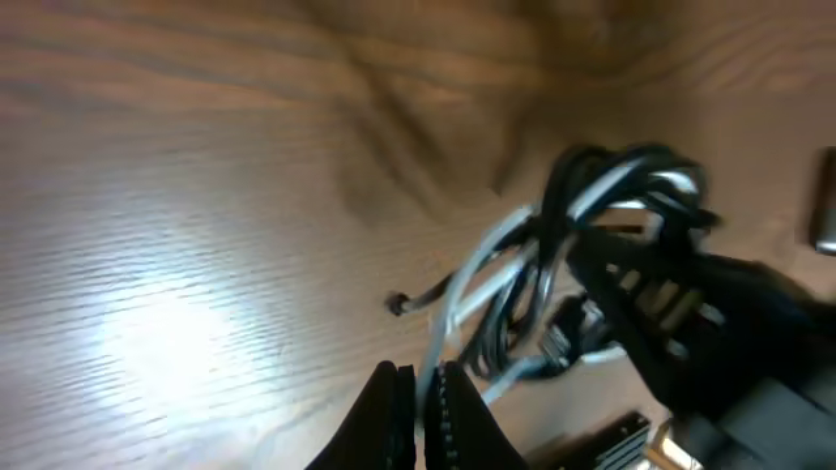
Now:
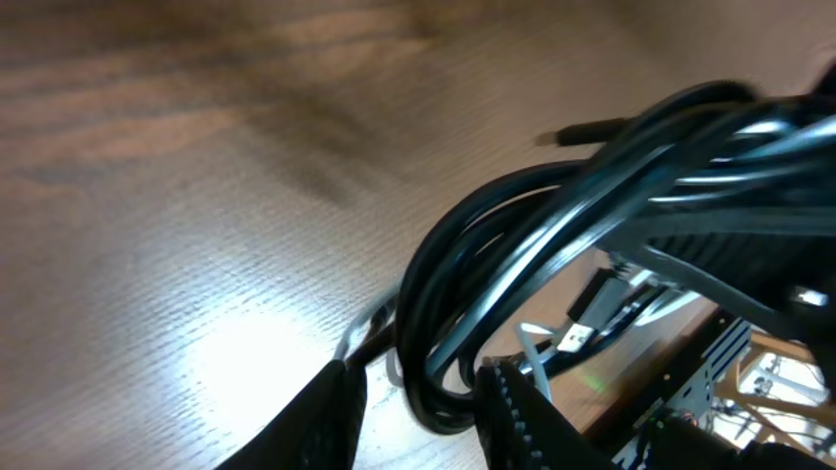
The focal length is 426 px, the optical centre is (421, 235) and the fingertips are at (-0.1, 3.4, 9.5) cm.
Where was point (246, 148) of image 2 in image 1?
[267, 134]
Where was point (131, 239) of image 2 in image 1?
[88, 187]
